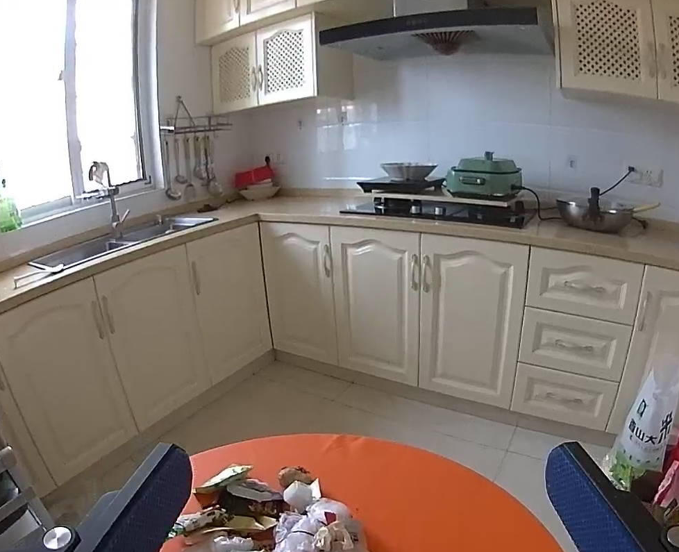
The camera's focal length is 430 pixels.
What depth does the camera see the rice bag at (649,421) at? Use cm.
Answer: Roughly 102.3 centimeters.
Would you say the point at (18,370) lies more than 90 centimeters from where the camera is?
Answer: yes
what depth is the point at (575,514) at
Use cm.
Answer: That's 8.5 centimeters.
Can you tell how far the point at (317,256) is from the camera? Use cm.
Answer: Its depth is about 197.2 centimeters.
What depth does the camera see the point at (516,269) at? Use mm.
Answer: About 1461 millimeters from the camera.
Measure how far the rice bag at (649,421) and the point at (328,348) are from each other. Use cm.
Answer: 149.5 centimeters or so.
